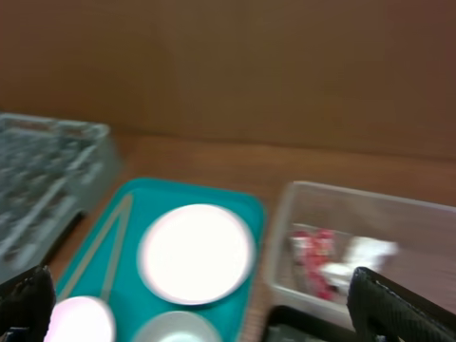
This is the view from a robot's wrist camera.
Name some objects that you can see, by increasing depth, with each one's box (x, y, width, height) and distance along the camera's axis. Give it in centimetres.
- white round plate: [44, 296, 72, 46]; 44.5 cm
- red and white packet: [292, 229, 41, 71]; 47.6 cm
- teal tray: [57, 179, 208, 163]; 48.3 cm
- white round plate: [138, 204, 117, 101]; 52.2 cm

